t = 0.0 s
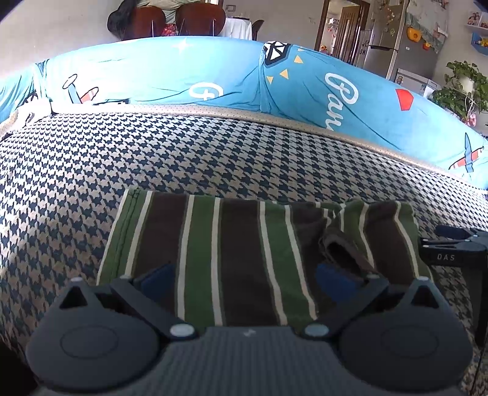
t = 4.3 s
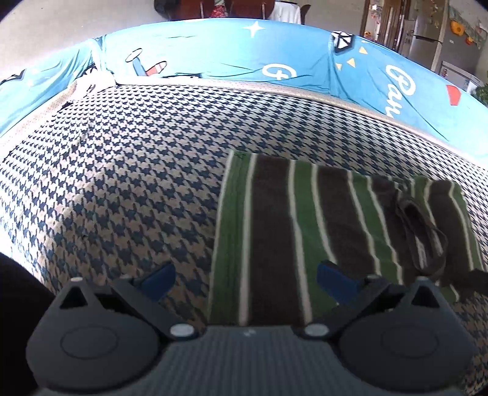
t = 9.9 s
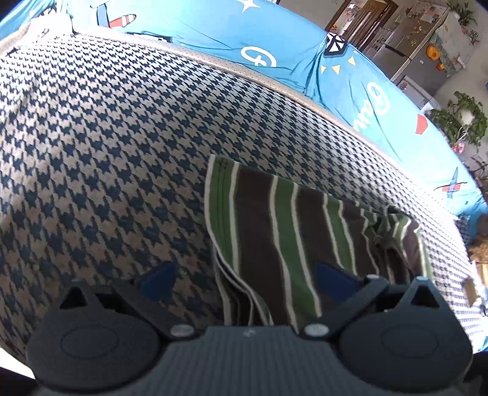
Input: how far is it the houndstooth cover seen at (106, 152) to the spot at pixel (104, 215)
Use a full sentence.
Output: From the houndstooth cover seen at (106, 152) to the spot at pixel (104, 215) it is 7.2 cm.
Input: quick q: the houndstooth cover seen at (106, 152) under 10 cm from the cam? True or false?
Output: False.
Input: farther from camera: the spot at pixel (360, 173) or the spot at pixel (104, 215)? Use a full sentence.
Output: Of the two, the spot at pixel (360, 173) and the spot at pixel (104, 215), the farther is the spot at pixel (360, 173).
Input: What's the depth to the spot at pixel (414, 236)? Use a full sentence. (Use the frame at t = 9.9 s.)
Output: Measured from the camera, the spot at pixel (414, 236) is 27.8 cm away.
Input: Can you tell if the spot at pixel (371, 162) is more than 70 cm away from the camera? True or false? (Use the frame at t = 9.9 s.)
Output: False.
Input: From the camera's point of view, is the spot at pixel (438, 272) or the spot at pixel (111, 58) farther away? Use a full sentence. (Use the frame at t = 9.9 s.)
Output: Checking the spot at pixel (111, 58) against the spot at pixel (438, 272), the farther from the camera turns out to be the spot at pixel (438, 272).
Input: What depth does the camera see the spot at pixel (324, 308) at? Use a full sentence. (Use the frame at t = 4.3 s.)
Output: The spot at pixel (324, 308) is at a depth of 15.3 cm.
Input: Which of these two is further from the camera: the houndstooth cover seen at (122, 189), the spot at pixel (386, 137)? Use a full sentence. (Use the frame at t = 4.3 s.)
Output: Checking the houndstooth cover seen at (122, 189) against the spot at pixel (386, 137), the farther from the camera turns out to be the spot at pixel (386, 137).
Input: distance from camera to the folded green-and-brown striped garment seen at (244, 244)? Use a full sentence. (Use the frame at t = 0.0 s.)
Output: The camera sees the folded green-and-brown striped garment seen at (244, 244) at a depth of 20.7 cm.
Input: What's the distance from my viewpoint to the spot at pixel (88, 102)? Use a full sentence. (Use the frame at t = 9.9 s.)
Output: The spot at pixel (88, 102) has a depth from the camera of 20.6 cm.
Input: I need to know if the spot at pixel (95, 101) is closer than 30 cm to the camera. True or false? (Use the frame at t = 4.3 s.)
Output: False.
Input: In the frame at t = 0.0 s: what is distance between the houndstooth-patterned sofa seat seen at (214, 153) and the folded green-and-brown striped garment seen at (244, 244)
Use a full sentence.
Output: The houndstooth-patterned sofa seat seen at (214, 153) and the folded green-and-brown striped garment seen at (244, 244) sit about 16.8 cm from each other.
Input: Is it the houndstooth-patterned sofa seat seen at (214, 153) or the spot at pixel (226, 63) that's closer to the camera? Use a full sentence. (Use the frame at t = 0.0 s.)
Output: Of the houndstooth-patterned sofa seat seen at (214, 153) and the spot at pixel (226, 63), the one in front from the camera's view is the houndstooth-patterned sofa seat seen at (214, 153).
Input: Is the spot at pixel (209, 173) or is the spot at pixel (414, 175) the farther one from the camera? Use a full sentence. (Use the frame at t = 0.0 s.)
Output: Between the spot at pixel (209, 173) and the spot at pixel (414, 175), the more distant from the lens is the spot at pixel (414, 175).
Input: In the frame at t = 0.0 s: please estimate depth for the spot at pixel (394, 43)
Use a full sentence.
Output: The spot at pixel (394, 43) lies at roughly 136.0 cm from the camera.
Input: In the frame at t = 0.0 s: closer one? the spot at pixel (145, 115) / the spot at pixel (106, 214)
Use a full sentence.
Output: Depth-wise, of the spot at pixel (145, 115) and the spot at pixel (106, 214), the nearer is the spot at pixel (106, 214).
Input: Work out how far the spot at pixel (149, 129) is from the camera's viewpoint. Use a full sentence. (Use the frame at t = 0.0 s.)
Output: Relative to the camera, the spot at pixel (149, 129) sits at a depth of 35.7 cm.
